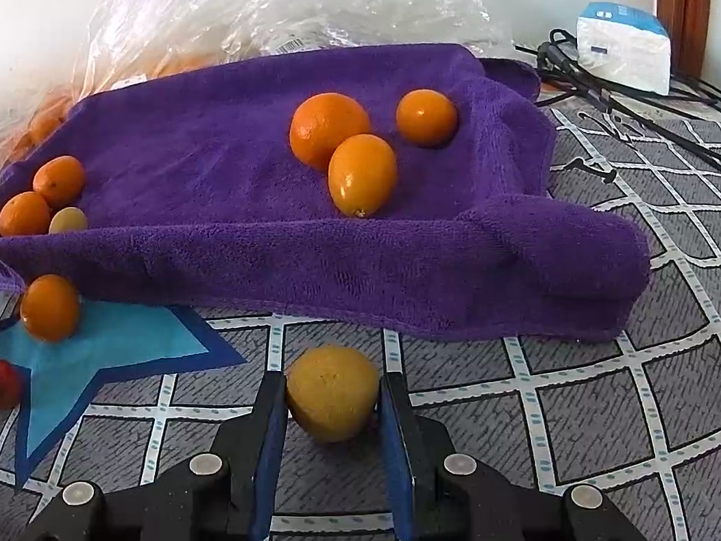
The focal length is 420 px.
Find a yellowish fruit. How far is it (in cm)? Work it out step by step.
Location: (333, 380)
Opposite edges: (332, 345), (332, 441)
Size in pixels = 441 - 345 = 96 px
True size ≈ 2.7 cm
Distance = focal length · true size / size in pixels = 420 · 2.7 / 96 = 11.8 cm
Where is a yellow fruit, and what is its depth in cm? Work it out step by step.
Location: (364, 164)
Opposite edges: (328, 176), (397, 176)
Size in pixels = 397 - 328 = 69 px
True size ≈ 3.0 cm
Distance = focal length · true size / size in pixels = 420 · 3.0 / 69 = 18.3 cm
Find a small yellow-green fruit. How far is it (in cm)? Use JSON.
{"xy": [67, 220], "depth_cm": 20.8}
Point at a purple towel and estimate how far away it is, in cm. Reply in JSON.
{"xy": [200, 204], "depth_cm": 22.3}
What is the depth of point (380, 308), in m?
0.15
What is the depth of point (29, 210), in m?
0.22
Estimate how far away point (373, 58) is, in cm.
27.5
